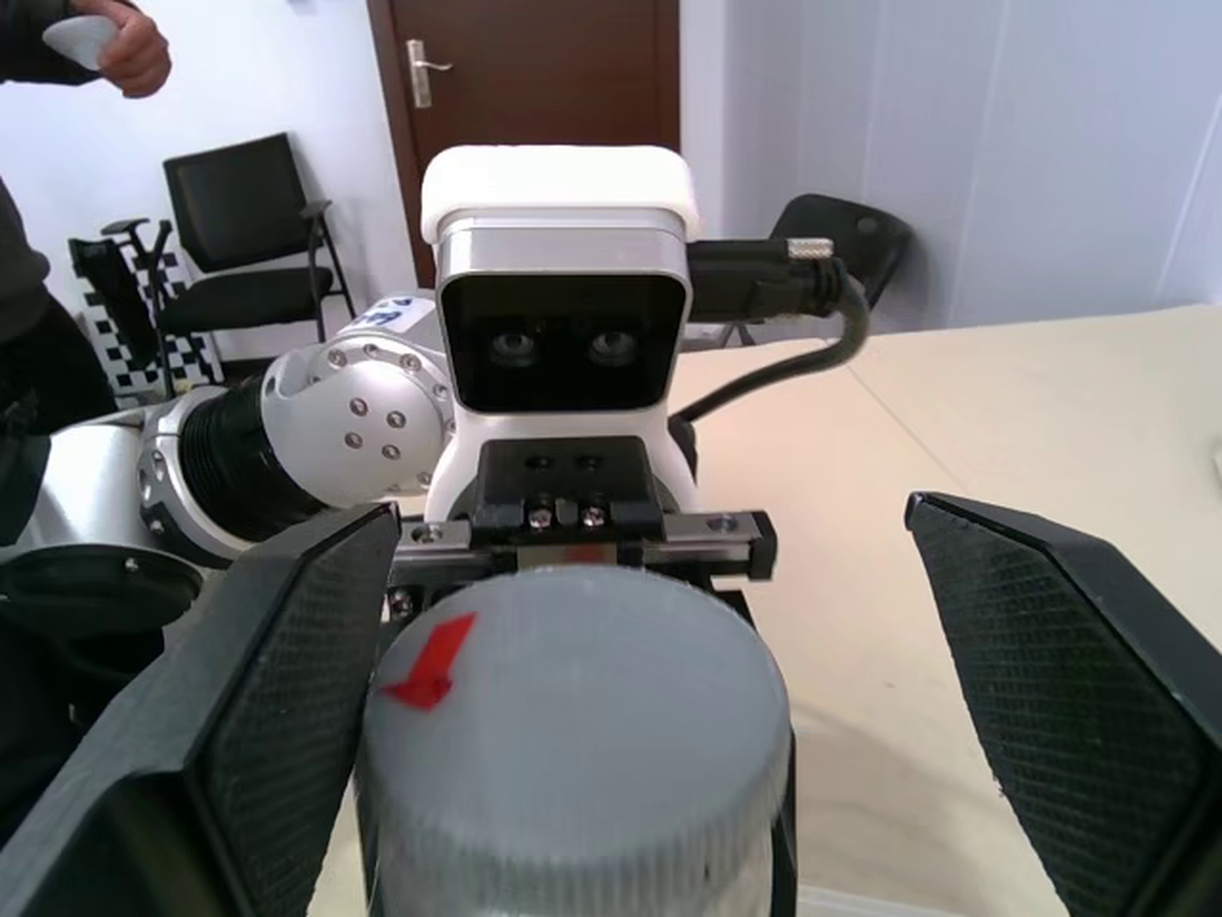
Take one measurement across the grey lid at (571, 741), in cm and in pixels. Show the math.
True span: about 4.6 cm
Edges: (361, 741), (791, 741)
Apparent span = 791 - 361 = 430 px
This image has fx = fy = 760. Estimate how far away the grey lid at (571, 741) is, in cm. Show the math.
Depth = focal length * true span / apparent span = 760 * 4.6 / 430 = 8.1 cm
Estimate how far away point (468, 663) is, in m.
0.087
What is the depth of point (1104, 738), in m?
0.065
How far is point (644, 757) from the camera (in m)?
0.075
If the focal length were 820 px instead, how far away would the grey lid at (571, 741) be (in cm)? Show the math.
Depth = focal length * true span / apparent span = 820 * 4.6 / 430 = 8.8 cm
